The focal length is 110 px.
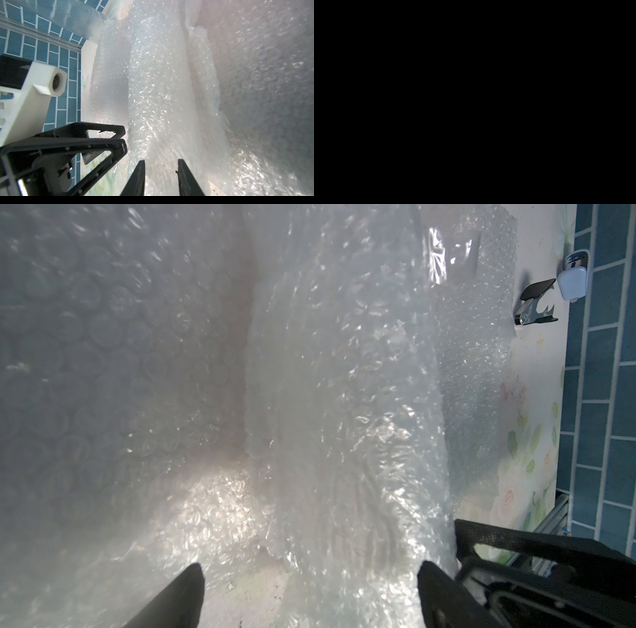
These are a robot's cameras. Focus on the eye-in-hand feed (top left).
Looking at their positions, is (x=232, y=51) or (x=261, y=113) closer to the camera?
(x=261, y=113)

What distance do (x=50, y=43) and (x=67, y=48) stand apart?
2.60 inches

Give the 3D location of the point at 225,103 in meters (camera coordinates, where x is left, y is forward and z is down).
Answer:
(-0.083, 0.136, 0.003)

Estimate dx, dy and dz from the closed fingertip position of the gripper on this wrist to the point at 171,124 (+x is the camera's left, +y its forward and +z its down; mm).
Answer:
(-12, 12, -30)

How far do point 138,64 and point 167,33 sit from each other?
1.92 inches

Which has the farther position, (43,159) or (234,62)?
(234,62)

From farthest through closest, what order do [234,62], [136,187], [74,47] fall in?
[74,47] → [234,62] → [136,187]

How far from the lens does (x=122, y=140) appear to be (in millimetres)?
112

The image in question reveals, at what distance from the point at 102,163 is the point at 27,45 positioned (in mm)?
731

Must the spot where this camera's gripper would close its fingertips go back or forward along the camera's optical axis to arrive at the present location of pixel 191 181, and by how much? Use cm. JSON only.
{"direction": "back", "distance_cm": 2.6}

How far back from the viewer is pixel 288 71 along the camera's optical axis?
104 mm

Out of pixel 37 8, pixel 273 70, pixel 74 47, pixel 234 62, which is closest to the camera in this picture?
pixel 273 70

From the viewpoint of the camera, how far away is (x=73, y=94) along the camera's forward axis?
595mm

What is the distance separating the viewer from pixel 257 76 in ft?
0.387

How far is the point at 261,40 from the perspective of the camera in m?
0.118

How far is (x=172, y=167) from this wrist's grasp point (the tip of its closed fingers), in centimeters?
1.3

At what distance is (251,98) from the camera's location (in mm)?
121

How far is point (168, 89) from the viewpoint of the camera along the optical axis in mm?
115

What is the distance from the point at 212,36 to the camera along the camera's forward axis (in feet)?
0.495

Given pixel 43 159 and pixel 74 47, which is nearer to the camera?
pixel 43 159

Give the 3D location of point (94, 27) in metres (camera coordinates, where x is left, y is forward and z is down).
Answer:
(0.179, 0.311, -0.194)

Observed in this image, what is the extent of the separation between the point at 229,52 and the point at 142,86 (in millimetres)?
114

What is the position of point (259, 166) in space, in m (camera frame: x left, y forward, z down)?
(-0.103, 0.113, 0.062)

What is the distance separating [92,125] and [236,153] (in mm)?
200

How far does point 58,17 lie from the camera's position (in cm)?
26.3

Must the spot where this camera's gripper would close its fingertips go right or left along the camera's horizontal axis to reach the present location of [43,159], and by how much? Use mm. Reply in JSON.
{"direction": "left", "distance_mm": 83}

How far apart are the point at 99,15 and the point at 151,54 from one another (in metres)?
0.311
